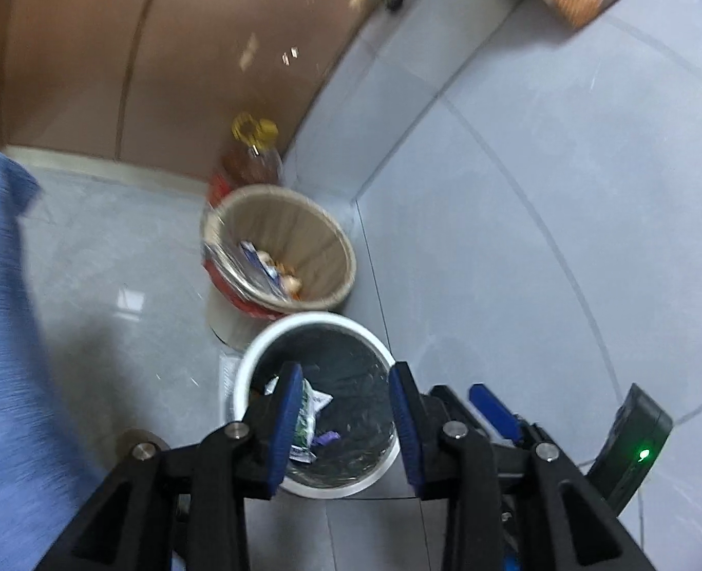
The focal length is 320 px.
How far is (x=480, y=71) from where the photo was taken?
0.396m

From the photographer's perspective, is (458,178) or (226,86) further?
(226,86)

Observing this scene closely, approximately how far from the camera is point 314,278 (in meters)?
0.684

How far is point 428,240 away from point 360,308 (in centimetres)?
20.2

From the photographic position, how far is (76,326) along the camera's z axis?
0.478 m

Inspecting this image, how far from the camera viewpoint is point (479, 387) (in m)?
0.229

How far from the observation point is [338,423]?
1.643 feet

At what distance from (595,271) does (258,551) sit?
696mm

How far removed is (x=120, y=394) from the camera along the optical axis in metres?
0.473

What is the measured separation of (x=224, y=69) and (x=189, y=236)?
0.436 metres

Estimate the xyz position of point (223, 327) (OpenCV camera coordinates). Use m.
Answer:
(-0.265, 0.086, 0.614)

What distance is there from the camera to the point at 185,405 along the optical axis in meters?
0.542

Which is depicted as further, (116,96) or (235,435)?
(116,96)

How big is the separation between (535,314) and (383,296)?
0.943ft

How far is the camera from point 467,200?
0.407 meters

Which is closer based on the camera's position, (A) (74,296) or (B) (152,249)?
(A) (74,296)

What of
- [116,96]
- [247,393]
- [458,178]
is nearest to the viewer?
[247,393]

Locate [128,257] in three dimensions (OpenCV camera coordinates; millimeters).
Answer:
(-539, -68, 626)

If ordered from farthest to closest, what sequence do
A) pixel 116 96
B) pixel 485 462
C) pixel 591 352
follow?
1. pixel 116 96
2. pixel 591 352
3. pixel 485 462

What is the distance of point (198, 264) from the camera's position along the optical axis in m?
0.727

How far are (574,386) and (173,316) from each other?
72.8cm

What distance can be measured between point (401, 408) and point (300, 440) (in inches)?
16.56

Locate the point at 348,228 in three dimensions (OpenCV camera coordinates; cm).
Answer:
(-0.4, -12.2, 66.6)
